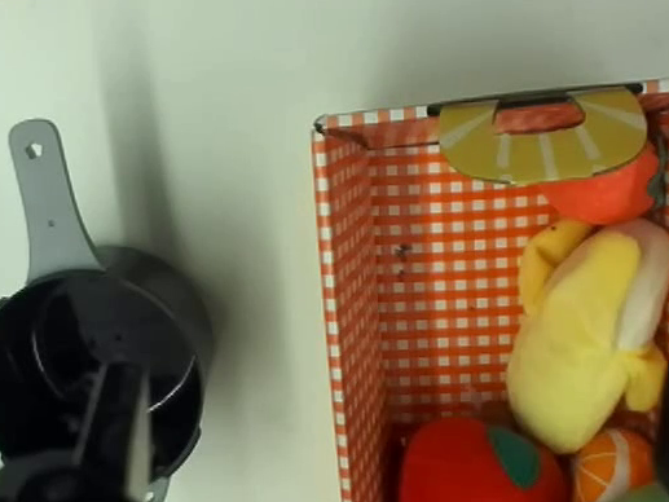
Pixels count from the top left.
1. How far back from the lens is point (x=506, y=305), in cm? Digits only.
51.6
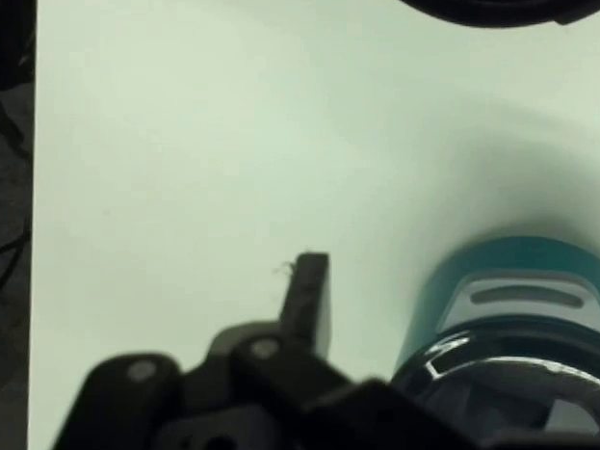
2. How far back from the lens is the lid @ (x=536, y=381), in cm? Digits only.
24.7
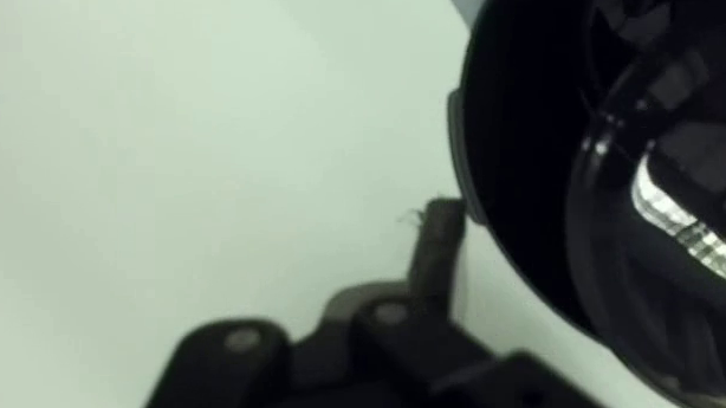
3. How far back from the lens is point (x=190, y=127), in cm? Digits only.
33.1
